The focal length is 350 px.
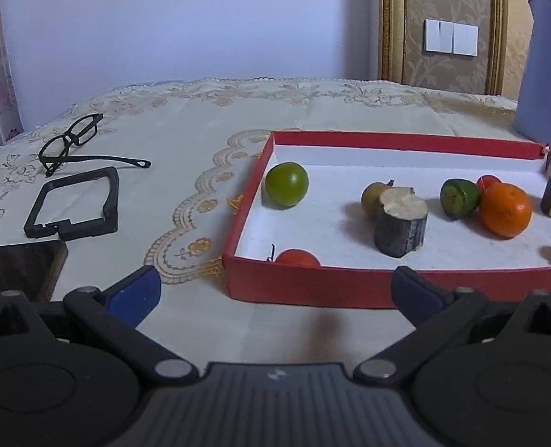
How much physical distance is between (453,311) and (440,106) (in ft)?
1.771

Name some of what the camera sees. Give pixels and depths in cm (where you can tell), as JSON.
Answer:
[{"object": "red tray", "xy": [310, 286], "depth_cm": 18.1}, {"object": "dark phone", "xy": [1, 286]}, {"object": "red tomato", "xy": [297, 258]}]

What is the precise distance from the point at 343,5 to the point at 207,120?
639 millimetres

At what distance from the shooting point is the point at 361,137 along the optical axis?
12.71 inches

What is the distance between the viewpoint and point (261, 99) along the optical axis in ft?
1.776

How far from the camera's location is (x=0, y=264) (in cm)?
20.7

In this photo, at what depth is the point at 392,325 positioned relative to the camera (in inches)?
7.08

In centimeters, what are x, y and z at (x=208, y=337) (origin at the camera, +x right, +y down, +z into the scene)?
(-3.6, 6.2, 17.9)

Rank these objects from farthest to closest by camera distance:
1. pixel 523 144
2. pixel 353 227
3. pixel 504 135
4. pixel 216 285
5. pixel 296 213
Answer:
pixel 504 135 → pixel 523 144 → pixel 296 213 → pixel 353 227 → pixel 216 285

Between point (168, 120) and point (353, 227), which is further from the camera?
point (168, 120)

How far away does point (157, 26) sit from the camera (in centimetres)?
84.6

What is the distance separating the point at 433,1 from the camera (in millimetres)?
725

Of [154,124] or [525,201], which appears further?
[154,124]

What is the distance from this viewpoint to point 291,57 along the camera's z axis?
2.985 feet

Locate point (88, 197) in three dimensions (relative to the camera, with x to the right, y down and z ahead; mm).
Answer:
(-182, -22, 306)

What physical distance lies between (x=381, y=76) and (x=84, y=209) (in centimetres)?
81.4

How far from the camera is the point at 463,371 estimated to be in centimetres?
5.6

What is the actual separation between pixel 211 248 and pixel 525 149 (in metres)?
0.333
